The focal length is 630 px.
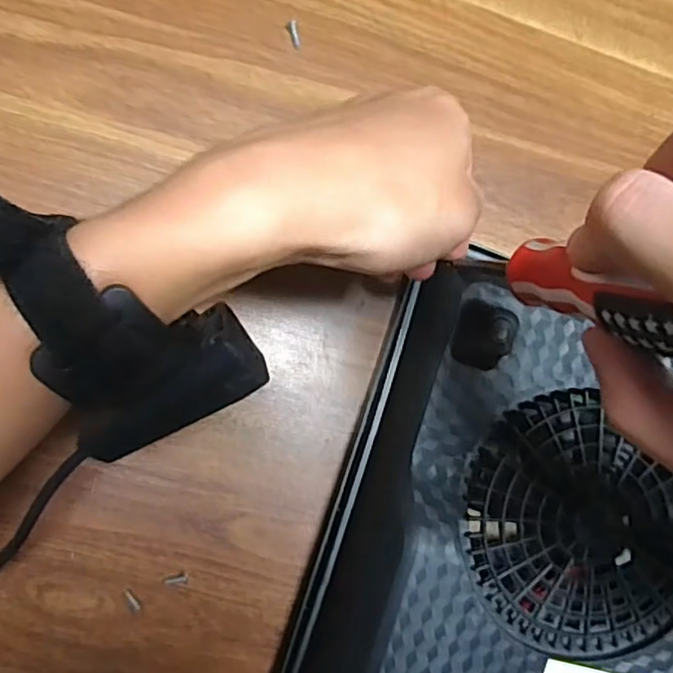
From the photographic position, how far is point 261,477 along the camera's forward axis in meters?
0.326

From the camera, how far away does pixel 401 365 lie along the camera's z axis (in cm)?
32.7

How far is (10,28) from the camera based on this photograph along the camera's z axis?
31.4 centimetres

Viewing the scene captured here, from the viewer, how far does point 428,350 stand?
314 mm

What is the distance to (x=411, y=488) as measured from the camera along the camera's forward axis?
298mm

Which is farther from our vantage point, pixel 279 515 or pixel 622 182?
pixel 279 515

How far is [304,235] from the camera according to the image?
18.8cm

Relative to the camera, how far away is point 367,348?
0.340 m

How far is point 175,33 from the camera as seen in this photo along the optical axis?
330 millimetres

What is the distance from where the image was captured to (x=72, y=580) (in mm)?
306

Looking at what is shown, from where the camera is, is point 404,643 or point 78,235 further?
point 404,643

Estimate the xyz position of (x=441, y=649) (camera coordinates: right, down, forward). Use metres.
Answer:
(0.048, 0.146, 0.285)

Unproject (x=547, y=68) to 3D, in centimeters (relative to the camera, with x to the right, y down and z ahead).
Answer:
(11.7, -14.7, 36.8)

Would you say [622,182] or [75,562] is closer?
[622,182]

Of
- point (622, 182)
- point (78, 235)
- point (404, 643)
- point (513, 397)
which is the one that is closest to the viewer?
point (622, 182)

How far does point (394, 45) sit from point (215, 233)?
224 millimetres

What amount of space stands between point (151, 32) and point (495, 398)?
25.2 centimetres

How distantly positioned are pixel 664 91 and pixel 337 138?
10.89 inches

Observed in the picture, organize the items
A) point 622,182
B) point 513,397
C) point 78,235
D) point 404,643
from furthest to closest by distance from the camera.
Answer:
1. point 513,397
2. point 404,643
3. point 78,235
4. point 622,182

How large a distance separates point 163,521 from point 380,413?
125 mm

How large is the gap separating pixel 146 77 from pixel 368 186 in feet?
0.617

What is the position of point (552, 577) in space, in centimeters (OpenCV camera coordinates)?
(10.2, 11.6, 29.7)

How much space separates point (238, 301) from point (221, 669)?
0.631 feet
